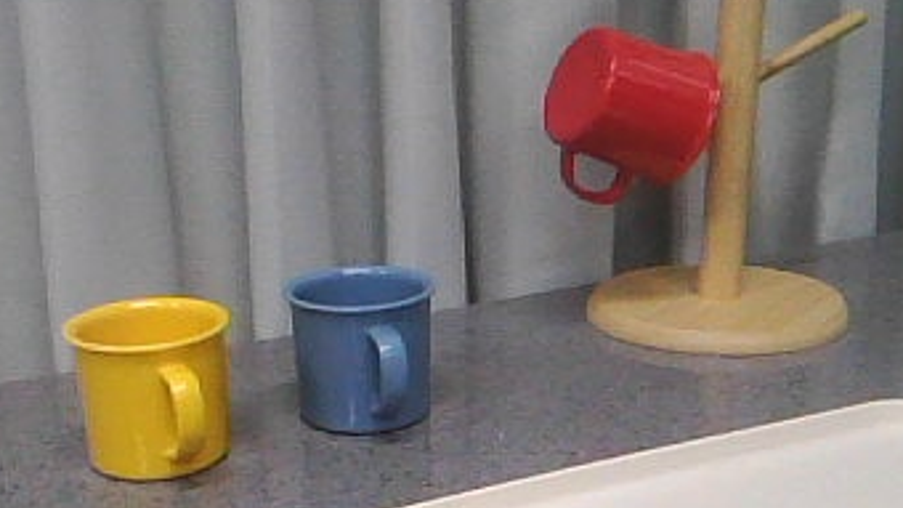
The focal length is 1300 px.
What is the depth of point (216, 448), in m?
0.615
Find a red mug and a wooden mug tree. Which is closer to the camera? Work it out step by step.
Red mug: pixel (633, 102), depth ≈ 68.9 cm
Wooden mug tree: pixel (734, 309), depth ≈ 77.1 cm
Compare the depths: 68.9 < 77.1
Answer: red mug
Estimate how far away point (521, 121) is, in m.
0.827
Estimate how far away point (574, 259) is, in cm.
86.9
